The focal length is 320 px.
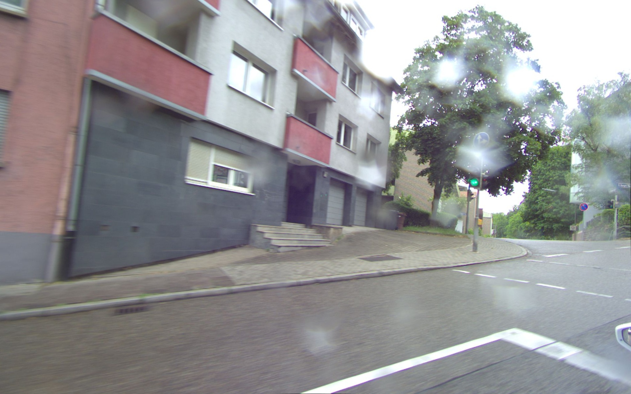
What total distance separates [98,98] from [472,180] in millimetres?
11775

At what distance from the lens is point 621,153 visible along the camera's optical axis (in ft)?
104

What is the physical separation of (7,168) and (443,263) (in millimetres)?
9971

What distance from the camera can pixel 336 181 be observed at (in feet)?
51.1

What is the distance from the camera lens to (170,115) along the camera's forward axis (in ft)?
25.9

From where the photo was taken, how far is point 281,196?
11435mm

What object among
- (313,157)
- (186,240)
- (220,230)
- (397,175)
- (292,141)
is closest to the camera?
(186,240)

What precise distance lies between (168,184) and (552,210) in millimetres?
60825

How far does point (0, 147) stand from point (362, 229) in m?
12.1

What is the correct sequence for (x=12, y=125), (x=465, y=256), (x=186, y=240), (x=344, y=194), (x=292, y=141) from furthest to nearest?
1. (x=344, y=194)
2. (x=292, y=141)
3. (x=465, y=256)
4. (x=186, y=240)
5. (x=12, y=125)

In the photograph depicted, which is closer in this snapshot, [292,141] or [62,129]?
[62,129]

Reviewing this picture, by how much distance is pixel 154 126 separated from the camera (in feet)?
24.9

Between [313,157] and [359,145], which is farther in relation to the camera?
[359,145]

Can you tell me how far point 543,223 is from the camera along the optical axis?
5293 centimetres

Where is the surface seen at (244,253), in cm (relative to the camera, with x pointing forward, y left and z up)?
(921, 211, -148)

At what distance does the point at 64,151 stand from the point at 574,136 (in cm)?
4027

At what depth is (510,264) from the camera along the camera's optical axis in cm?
899

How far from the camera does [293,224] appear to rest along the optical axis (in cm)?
1271

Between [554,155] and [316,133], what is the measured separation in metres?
58.1

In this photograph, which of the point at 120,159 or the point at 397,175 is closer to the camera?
the point at 120,159

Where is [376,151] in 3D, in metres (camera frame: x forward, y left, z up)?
(18.27, -3.31, 2.57)

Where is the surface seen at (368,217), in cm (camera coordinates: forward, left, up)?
(1811, -283, -96)

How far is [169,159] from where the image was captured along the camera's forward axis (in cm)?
792
